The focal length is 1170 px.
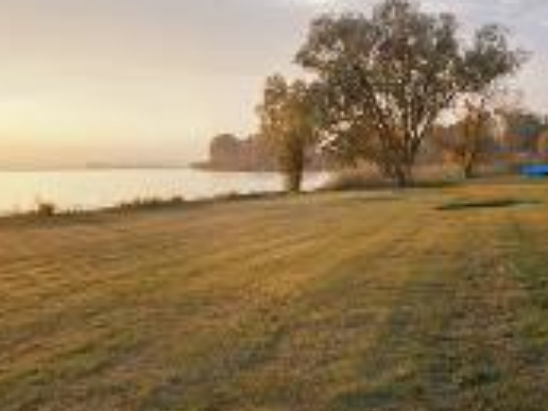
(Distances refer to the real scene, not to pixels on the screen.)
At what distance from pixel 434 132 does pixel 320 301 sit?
177ft

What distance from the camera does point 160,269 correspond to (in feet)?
59.0

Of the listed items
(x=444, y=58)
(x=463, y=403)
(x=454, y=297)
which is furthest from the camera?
(x=444, y=58)

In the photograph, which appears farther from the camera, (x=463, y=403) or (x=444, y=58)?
(x=444, y=58)

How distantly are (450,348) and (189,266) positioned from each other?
28.9 ft

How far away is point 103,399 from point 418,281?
5.43 metres

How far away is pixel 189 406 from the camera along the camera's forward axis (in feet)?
28.4

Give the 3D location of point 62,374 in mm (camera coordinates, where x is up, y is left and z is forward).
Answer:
(-1474, 1832, 10027)

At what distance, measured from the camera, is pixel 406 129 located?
63737mm

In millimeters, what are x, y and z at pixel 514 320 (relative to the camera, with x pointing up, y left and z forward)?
(-989, -1976, 10846)

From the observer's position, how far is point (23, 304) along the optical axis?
1445 cm

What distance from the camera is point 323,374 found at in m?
9.33

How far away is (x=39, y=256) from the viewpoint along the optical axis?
21.6 meters

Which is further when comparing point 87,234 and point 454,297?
point 87,234

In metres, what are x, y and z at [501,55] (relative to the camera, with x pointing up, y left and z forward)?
(7.68, -11.13, 64.38)

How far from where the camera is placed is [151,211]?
1704 inches

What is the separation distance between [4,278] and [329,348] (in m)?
8.69

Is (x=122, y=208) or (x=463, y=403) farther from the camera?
(x=122, y=208)

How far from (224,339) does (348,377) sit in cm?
225

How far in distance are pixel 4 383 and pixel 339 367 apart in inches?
109

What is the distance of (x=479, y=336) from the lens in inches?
406

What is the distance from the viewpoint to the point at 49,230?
31.1 meters

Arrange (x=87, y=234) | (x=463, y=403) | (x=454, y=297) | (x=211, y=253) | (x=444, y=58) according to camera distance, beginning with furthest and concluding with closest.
(x=444, y=58) → (x=87, y=234) → (x=211, y=253) → (x=454, y=297) → (x=463, y=403)
